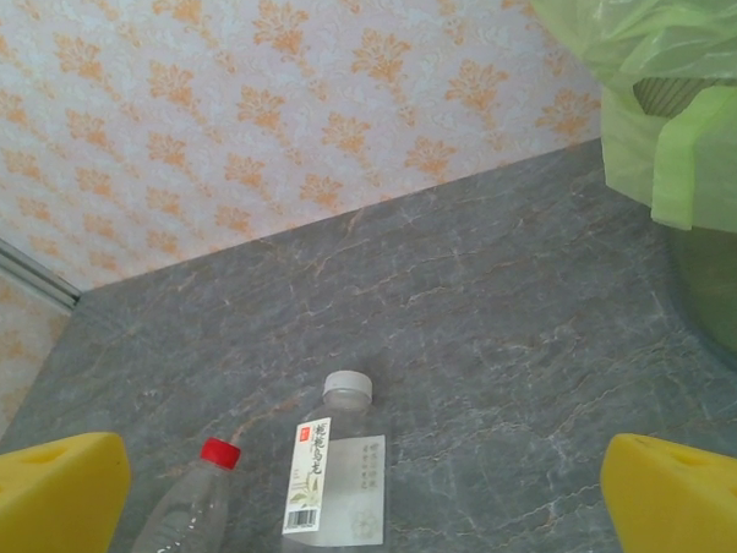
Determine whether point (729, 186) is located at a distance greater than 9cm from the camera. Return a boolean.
true
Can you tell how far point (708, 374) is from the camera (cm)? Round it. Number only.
31
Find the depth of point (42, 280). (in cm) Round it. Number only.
81
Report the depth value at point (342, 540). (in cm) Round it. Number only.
36
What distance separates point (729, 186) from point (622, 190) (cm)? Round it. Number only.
5
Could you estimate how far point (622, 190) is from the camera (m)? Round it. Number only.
0.20
